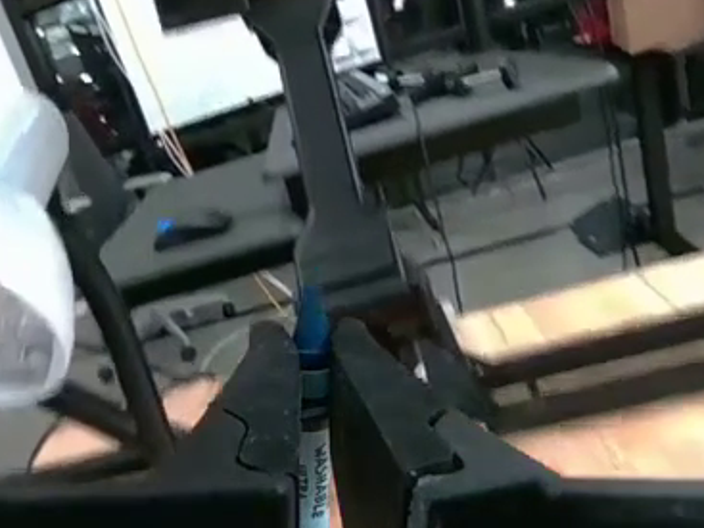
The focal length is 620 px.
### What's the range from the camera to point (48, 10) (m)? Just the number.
3.005

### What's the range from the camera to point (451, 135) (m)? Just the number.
0.801

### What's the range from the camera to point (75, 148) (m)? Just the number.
2.625

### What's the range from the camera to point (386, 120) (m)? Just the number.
0.874

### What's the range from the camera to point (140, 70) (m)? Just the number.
2.666

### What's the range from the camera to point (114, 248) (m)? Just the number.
0.964

